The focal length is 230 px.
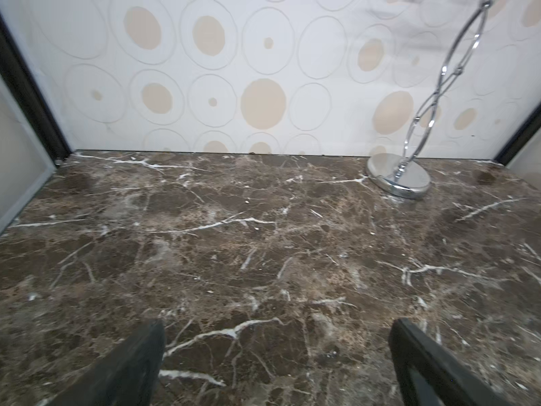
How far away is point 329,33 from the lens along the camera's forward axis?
1.469ft

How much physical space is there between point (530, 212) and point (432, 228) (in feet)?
0.944

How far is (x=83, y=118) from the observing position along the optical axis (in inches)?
18.84

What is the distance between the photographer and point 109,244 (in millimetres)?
331

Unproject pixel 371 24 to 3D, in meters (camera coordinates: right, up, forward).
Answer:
(0.202, 0.333, 0.447)

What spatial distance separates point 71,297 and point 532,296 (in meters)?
0.646

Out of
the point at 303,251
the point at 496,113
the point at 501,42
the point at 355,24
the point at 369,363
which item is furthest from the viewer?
the point at 496,113

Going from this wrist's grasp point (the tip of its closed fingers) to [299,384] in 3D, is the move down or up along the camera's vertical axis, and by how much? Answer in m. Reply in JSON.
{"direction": "down", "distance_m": 0.127}

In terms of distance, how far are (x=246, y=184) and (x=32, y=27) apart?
0.422 meters

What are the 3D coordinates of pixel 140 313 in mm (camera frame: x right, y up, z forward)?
(-152, -122, 270)

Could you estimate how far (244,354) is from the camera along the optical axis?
250 mm

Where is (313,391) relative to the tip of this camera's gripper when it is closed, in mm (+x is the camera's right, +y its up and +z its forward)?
(42, -132, 138)

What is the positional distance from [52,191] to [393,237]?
59.2 cm

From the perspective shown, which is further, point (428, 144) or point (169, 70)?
point (428, 144)

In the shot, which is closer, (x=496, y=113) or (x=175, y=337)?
(x=175, y=337)

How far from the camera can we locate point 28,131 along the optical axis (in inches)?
17.43

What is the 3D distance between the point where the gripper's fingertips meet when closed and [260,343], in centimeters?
19.3

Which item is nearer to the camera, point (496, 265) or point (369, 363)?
point (369, 363)

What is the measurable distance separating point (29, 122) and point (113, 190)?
0.710 feet

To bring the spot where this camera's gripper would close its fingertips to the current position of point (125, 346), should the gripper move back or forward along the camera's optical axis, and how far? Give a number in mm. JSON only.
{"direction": "back", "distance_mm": 19}

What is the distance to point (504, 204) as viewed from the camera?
0.508 m

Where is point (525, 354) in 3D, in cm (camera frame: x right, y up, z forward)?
(32.4, -18.0, 27.8)

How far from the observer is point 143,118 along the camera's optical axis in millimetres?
497

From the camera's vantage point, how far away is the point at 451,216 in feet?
1.506

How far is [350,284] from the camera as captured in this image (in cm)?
32.5

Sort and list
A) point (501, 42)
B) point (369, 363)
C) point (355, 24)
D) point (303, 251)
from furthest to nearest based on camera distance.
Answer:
point (501, 42) > point (355, 24) > point (303, 251) > point (369, 363)

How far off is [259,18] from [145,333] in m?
0.494
